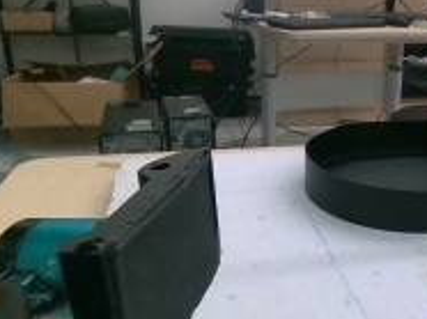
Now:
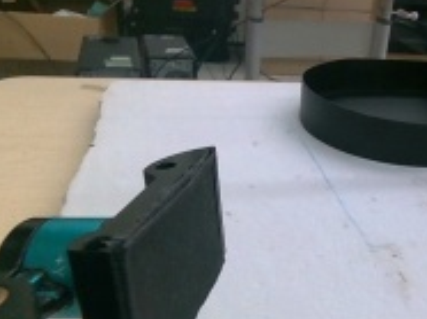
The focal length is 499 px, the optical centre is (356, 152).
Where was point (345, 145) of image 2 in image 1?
[348, 215]
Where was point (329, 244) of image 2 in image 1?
out of view
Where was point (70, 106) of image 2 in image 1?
[85, 187]
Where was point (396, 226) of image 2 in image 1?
[397, 301]
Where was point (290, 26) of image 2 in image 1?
[304, 79]
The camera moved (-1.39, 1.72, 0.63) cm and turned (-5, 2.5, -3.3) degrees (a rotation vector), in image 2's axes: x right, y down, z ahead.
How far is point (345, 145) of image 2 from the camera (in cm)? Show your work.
Same point in image 1: (348, 215)
Lens distortion: small
Corrected for the turn = (348, 215) rotated by (5, -2.5, 3.3) degrees = (324, 170)
Disparity in y = 170 - 145 = 25 px
Pixels from centre = 170 - 152 = 18 px
Depth = (focal length * move down - pixels from centre * move ahead) / disparity = (499 * 1.72 - 18 * 0.63) / 25 = (858.28 - 11.34) / 25 = 846.94 / 25 = 33.9 cm
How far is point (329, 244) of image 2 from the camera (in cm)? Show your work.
Same point in image 1: out of view, so can't triangulate
Depth ≈ 23.6 cm
